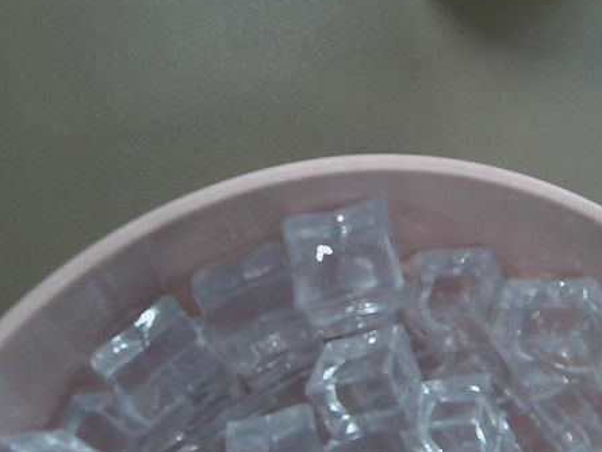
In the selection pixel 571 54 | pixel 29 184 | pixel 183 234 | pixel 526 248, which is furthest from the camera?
pixel 571 54

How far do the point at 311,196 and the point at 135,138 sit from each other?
10.9cm

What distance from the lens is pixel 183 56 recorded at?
0.22 metres

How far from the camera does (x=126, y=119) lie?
0.719 ft

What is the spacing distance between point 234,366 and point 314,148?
9.6 centimetres

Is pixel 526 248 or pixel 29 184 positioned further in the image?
pixel 29 184

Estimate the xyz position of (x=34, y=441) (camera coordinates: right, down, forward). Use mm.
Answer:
(-57, 46, 138)

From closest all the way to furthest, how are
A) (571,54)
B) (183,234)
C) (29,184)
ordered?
(183,234)
(29,184)
(571,54)

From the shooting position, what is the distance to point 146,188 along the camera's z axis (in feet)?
0.71

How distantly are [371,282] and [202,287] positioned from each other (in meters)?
0.04

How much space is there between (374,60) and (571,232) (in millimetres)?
118

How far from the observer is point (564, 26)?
24.3 cm

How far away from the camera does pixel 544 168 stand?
0.23 m

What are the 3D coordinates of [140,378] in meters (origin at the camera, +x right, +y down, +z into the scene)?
(-0.037, 0.035, 0.149)

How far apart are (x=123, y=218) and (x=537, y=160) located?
15.3 cm

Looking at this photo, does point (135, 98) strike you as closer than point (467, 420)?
No

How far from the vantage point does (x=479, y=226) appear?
5.74 inches

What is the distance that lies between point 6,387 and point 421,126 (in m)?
0.16

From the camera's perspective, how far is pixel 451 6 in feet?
0.78

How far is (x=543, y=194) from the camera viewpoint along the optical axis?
131 mm

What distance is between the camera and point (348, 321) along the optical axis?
0.495 feet

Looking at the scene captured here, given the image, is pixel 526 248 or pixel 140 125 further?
pixel 140 125

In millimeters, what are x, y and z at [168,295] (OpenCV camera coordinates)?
(-30, 16, 145)
